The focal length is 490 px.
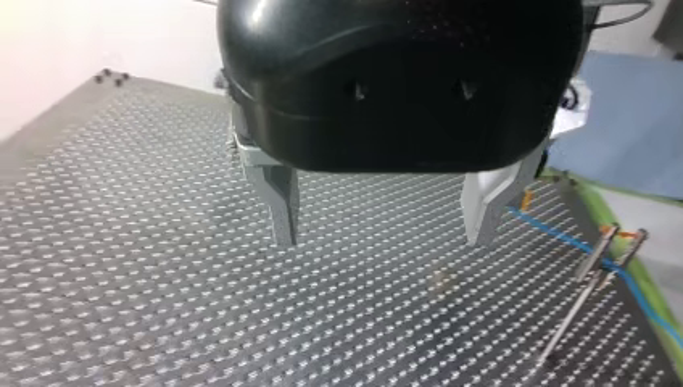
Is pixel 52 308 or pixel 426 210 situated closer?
pixel 52 308

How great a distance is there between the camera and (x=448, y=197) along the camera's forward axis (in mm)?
717

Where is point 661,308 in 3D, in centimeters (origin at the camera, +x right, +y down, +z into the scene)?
(38.6, 12.3, 60.2)

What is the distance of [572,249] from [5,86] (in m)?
1.43

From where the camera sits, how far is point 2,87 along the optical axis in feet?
4.32

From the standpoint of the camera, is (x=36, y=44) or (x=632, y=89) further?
(x=36, y=44)

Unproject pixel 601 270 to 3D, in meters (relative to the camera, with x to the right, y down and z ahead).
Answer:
(0.221, 0.053, 0.426)

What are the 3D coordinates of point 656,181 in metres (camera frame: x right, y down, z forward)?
(0.576, -0.051, 0.915)

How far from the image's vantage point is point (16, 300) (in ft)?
1.36

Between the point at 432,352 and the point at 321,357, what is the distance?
0.11 metres

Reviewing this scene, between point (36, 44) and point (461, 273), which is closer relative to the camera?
point (461, 273)

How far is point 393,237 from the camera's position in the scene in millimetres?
605

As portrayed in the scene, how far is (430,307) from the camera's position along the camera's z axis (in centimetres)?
51.7

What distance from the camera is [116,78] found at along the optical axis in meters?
0.80

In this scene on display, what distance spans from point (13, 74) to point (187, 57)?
18.79 inches

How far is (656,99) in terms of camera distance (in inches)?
32.79

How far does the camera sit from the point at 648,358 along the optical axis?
521 mm

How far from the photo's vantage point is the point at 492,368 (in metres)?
0.47

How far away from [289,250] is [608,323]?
1.211 ft

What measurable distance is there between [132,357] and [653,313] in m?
0.57

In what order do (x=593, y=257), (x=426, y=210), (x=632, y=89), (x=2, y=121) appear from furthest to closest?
(x=2, y=121), (x=632, y=89), (x=426, y=210), (x=593, y=257)

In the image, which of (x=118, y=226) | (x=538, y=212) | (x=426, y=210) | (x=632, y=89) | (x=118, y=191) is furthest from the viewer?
(x=632, y=89)

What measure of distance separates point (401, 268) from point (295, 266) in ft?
0.41
